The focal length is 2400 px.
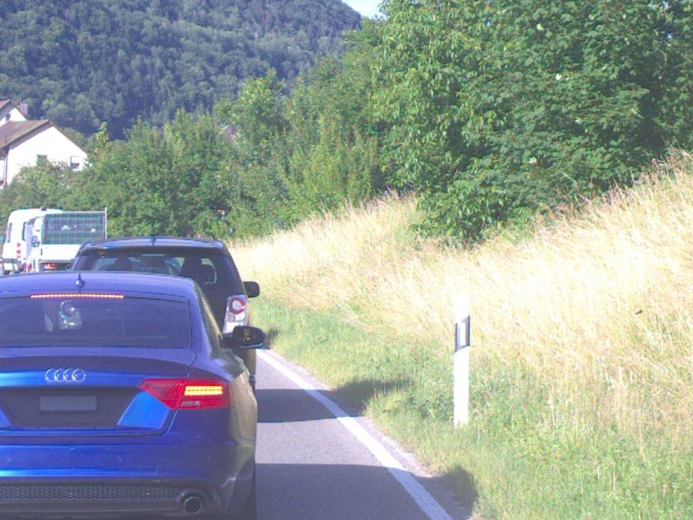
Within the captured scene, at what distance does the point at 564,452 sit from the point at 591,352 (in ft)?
15.5

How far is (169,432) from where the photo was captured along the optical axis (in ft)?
36.5

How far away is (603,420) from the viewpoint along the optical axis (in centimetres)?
1598

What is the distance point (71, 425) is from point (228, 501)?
2.65 ft

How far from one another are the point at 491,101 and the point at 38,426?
3569 cm

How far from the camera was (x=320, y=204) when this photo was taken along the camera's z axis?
244 feet

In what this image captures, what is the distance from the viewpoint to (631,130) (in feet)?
134

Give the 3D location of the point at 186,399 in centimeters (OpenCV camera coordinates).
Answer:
(-74, 65, 1116)

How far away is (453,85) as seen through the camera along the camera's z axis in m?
46.7

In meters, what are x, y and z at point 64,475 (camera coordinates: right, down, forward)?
(-1.30, 0.98, 11.00)

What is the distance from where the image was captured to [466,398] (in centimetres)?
2061

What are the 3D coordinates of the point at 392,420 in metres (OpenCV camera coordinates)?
(0.41, 1.42, 21.27)

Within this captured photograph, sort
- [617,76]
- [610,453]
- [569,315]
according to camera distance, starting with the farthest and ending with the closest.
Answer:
[617,76], [569,315], [610,453]

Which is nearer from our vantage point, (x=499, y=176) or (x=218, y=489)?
(x=218, y=489)

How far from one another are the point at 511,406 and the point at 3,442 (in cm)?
882

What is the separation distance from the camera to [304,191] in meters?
76.6

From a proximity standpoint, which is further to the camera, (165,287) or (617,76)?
(617,76)

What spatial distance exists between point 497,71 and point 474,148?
2236 millimetres

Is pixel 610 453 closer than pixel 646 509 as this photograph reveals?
No

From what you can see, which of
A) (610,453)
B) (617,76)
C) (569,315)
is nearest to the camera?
(610,453)

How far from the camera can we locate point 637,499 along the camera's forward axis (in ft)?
40.4

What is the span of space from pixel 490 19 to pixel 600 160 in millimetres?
8902

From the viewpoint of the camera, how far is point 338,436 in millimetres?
19659
